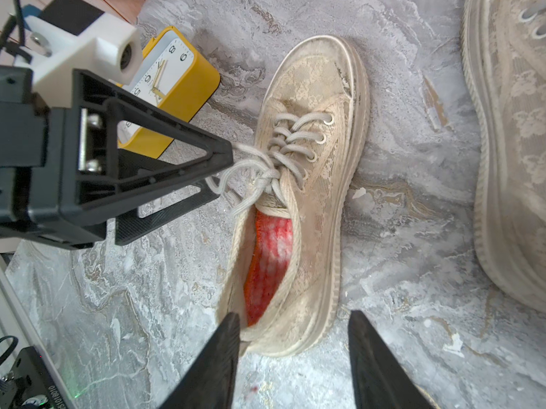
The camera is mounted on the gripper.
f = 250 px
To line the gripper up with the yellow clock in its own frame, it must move 6.3 centimeters up.
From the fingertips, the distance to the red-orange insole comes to 9.4 centimeters.
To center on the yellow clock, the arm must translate left.
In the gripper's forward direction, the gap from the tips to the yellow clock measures 26.8 centimeters.
